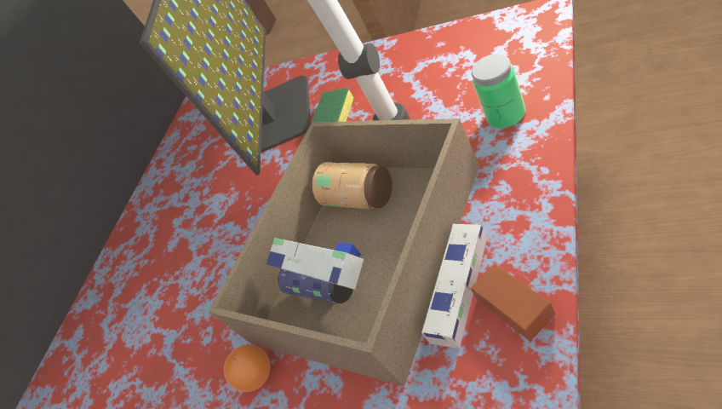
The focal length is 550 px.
Find the depth of the jar at <352, 185>.

95.5 centimeters

I'd like the distance from the camera to the block at <513, 302>.

74.2 centimeters

How far is point <113, 295> away from the jar at <352, 185>?

60.8 centimeters

Compare the depth of point <113, 295> and the box at <316, 262>; which is closer to the camera?

The box at <316, 262>

Where along the depth axis is point <257, 383>, counting from the camera?

84.7 centimeters

Along the viewing direction, how far away is point <245, 192>?

119.9 centimeters

Could you check if point <184, 179> is closer to the camera than 300 centimeters? Yes or no?

Yes

